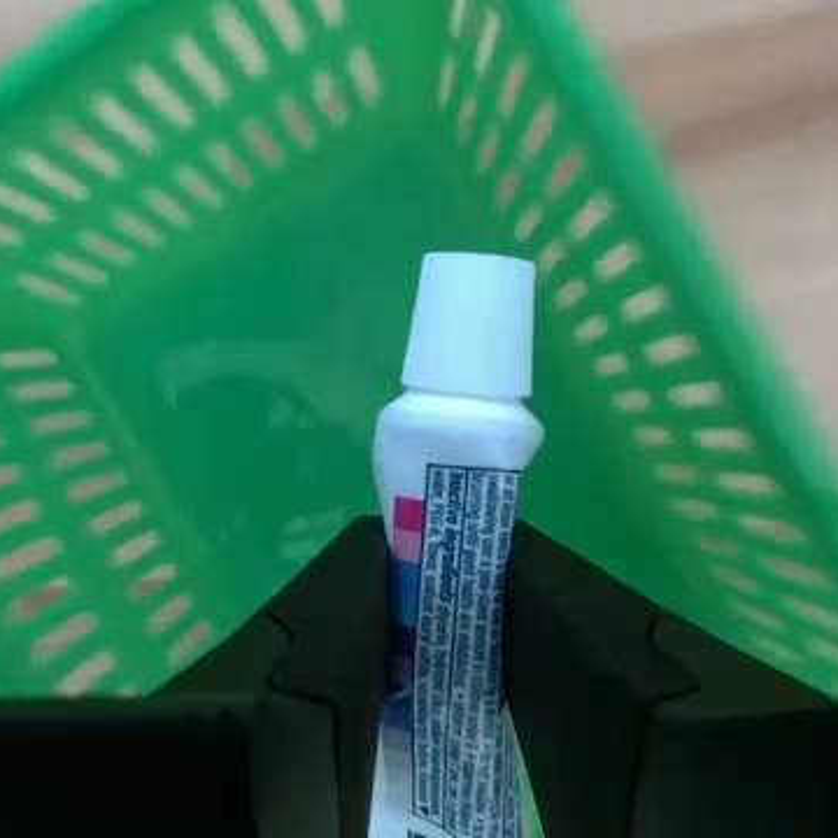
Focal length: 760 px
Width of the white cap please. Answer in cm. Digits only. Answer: 1.5
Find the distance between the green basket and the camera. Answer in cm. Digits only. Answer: 15.3
